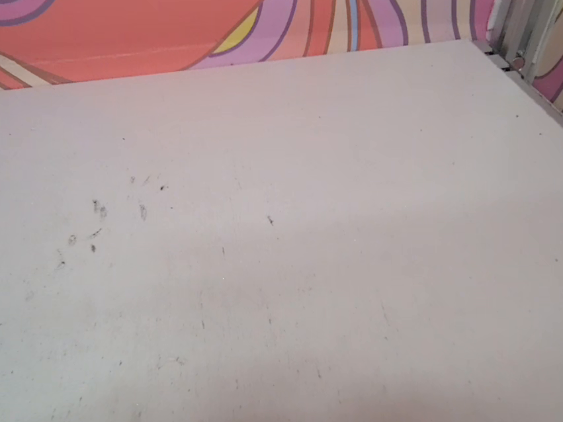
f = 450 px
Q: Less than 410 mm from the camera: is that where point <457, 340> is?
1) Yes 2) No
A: 1
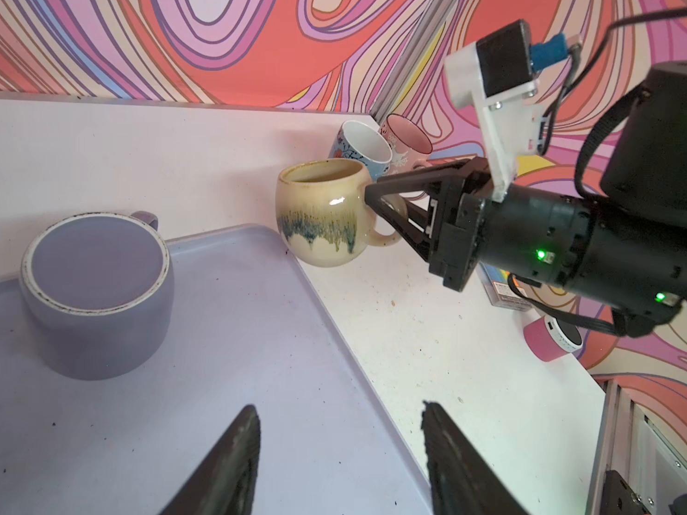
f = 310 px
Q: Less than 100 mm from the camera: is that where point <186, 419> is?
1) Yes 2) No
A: 2
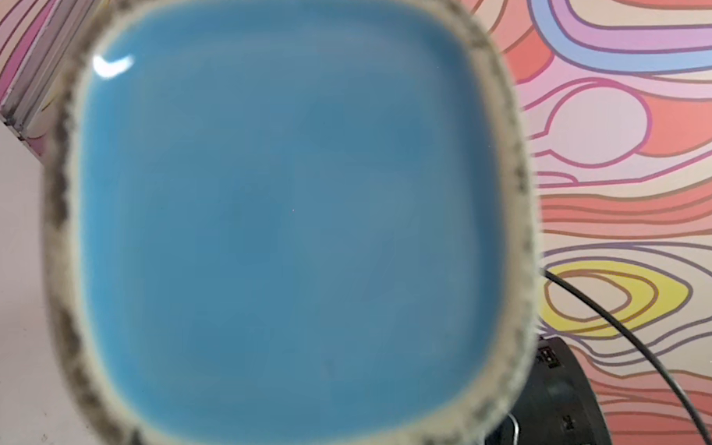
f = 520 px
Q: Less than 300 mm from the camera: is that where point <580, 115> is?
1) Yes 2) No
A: 2
